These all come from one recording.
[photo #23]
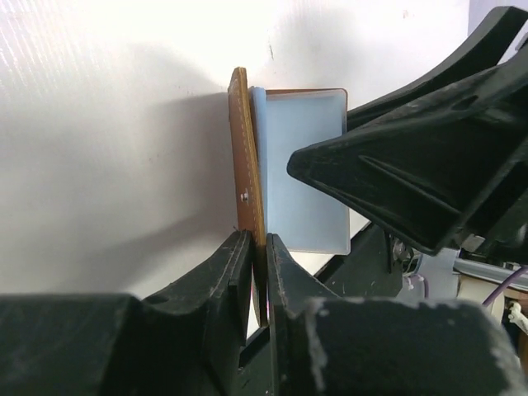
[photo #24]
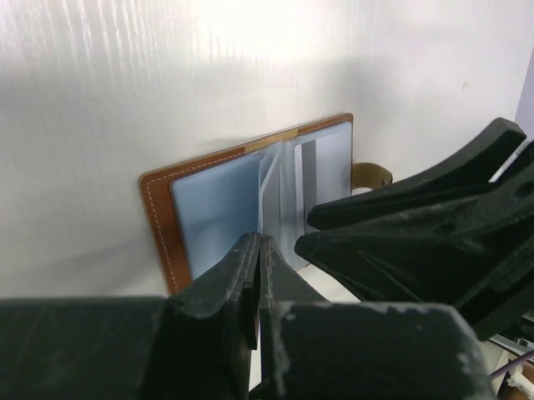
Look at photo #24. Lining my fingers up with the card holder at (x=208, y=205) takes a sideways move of three centimetres to the left.
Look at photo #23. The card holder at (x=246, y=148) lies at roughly thirteen centimetres from the camera.
